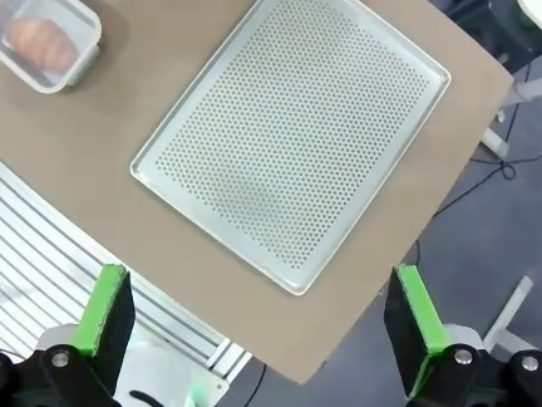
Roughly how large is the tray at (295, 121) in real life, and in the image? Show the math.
Physical size ~ 41.2 cm
Edges: (212, 236), (377, 13)
Apparent size = sqrt((377 - 212)**2 + (236 - 13)**2) = 277 px
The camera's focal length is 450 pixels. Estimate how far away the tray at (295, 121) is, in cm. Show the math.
Distance from the camera = focal length * physical size / apparent size = 450 * 41.2 / 277 = 66.9 cm
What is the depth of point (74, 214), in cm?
62.7
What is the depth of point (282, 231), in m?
0.637
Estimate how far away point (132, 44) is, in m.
0.645
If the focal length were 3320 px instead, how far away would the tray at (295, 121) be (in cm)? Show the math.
Distance from the camera = focal length * physical size / apparent size = 3320 * 41.2 / 277 = 493.8 cm
